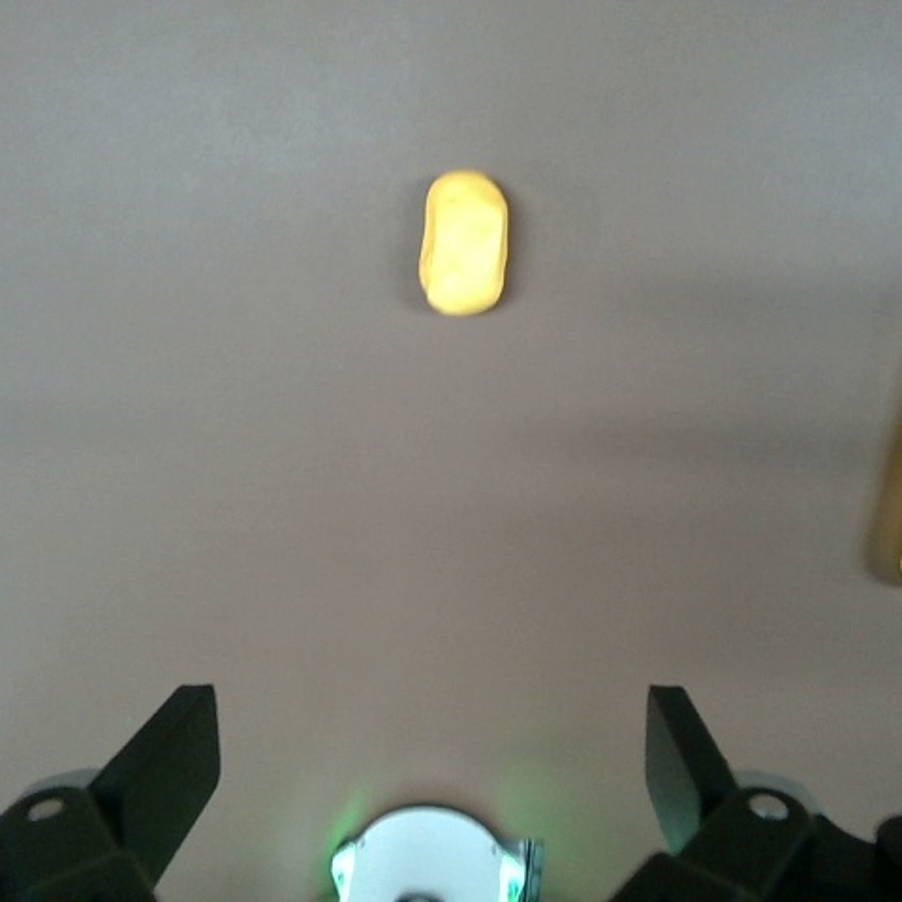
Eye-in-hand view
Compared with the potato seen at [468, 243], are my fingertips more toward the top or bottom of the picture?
Bottom

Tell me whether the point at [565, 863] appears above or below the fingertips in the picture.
Below

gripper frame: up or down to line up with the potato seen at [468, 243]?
Up

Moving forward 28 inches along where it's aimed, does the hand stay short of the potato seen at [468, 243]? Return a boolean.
False

